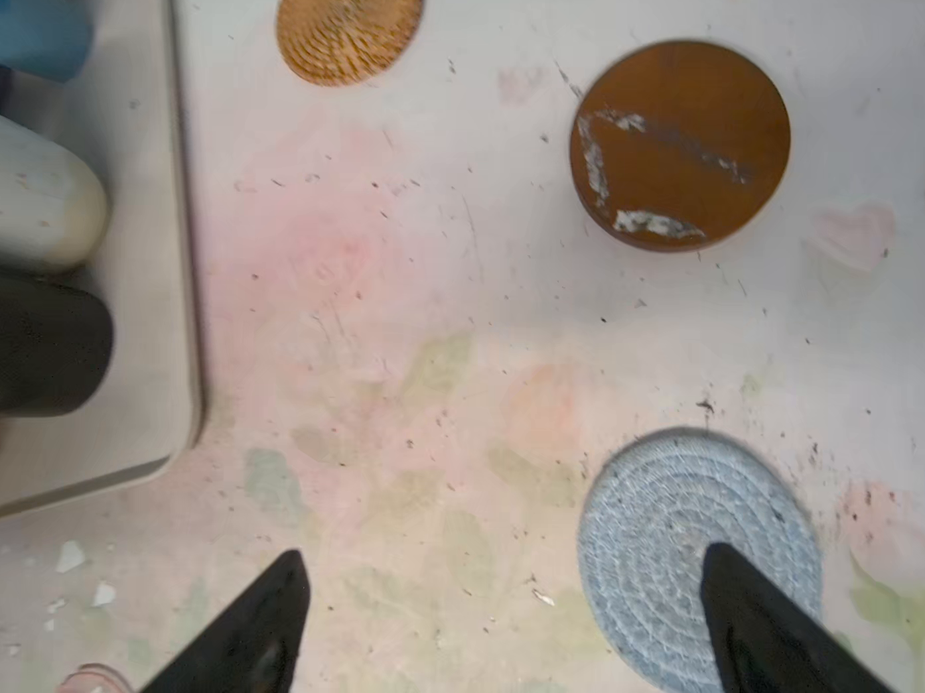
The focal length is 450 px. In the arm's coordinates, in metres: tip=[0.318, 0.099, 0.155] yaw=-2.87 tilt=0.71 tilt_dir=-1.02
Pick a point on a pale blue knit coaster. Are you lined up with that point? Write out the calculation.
Pale blue knit coaster: at (665, 517)
Going straight down, the gripper lands at: (559, 478)
Offset right in the picture ≈ 0.051 m
Offset up in the picture ≈ -0.016 m
Picture right, in the arm's axes = (cos(yaw), sin(yaw)) = (cos(-2.87), sin(-2.87)) = (-0.963, -0.268)
Picture up, in the arm's axes = (-sin(yaw), cos(yaw)) = (0.268, -0.963)
Move = offset right · picture right + offset up · picture up = 0.051 · (-0.963, -0.268) + (-0.016) · (0.268, -0.963) = (-0.053, 0.002) m
Target = tip + move = (0.318, 0.099) + (-0.053, 0.002) = (0.265, 0.101) m
Length of the move = √((-0.053)² + 0.002²) = 0.053 m
Lined up (within 0.02 m)? 0.053 ≥ 0.02, so no
